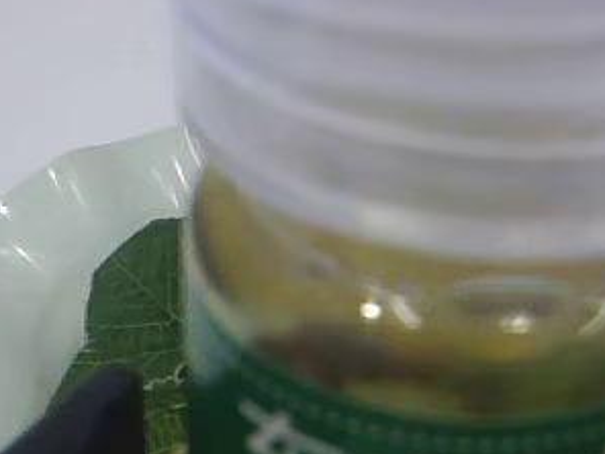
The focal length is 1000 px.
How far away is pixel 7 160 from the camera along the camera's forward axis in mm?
423

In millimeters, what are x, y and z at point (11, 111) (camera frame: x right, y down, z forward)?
(-130, -52, 459)

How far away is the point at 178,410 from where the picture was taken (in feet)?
0.74

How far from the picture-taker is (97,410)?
10.6 centimetres

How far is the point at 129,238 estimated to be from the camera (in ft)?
0.95

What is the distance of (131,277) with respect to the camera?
27.4 cm

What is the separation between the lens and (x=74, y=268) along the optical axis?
300mm

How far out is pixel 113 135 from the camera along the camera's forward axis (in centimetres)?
44.4

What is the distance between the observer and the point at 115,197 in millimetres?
313

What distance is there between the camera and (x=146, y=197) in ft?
1.04

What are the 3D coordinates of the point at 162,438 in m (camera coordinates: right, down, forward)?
(-0.030, 0.045, 0.223)

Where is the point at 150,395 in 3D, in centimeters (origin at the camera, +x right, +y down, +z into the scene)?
(-3.4, 3.7, 23.0)
